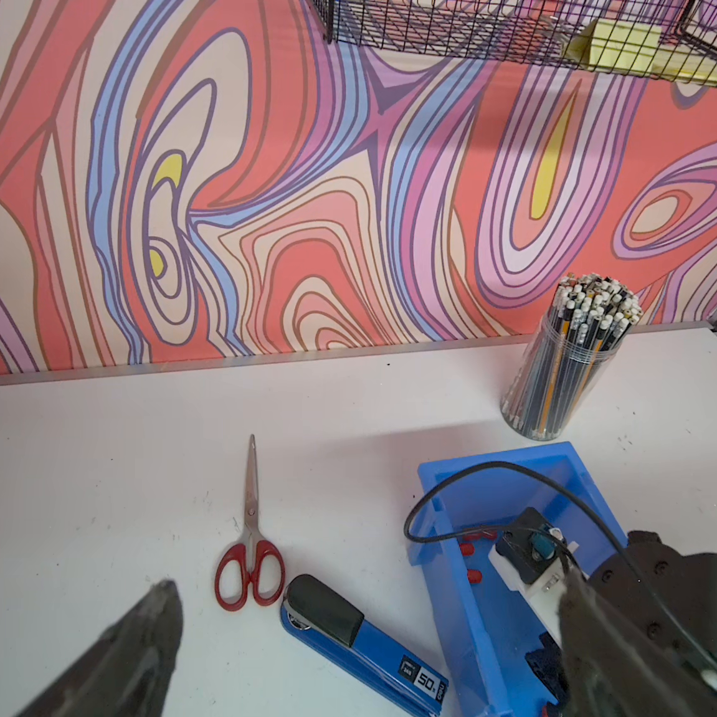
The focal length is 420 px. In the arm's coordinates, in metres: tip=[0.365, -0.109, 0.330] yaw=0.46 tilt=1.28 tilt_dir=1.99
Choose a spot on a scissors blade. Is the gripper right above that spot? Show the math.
Scissors blade: pixel (252, 460)
Going straight down, the gripper lands: below the image
Offset right in the image ≈ -0.089 m
Offset up in the image ≈ 0.244 m
Image right, in the arm's axes = (cos(yaw), sin(yaw)) = (cos(0.46), sin(0.46)) = (0.896, 0.444)
Image up, in the arm's axes = (-sin(yaw), cos(yaw)) = (-0.444, 0.896)
Move = offset right × image right + offset up × image up = -0.089 × (0.896, 0.444) + 0.244 × (-0.444, 0.896) = (-0.188, 0.179) m
New position = tip + move = (0.365, -0.109) + (-0.188, 0.179) = (0.177, 0.070) m
Distance to move = √((-0.188)² + 0.179²) = 0.260 m
Lined up (within 0.02 m)? 0.260 ≥ 0.02, so no
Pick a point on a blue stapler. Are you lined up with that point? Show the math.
Blue stapler: pixel (319, 616)
Going straight down, the gripper lands: below the image
Offset right in the image ≈ -0.003 m
Offset up in the image ≈ 0.077 m
Image right, in the arm's axes = (cos(yaw), sin(yaw)) = (cos(0.46), sin(0.46)) = (0.896, 0.444)
Image up, in the arm's axes = (-sin(yaw), cos(yaw)) = (-0.444, 0.896)
Move = offset right × image right + offset up × image up = -0.003 × (0.896, 0.444) + 0.077 × (-0.444, 0.896) = (-0.037, 0.068) m
New position = tip + move = (0.365, -0.109) + (-0.037, 0.068) = (0.328, -0.041) m
Distance to move = √((-0.037)² + 0.068²) = 0.077 m
Lined up (within 0.02 m)? 0.077 ≥ 0.02, so no
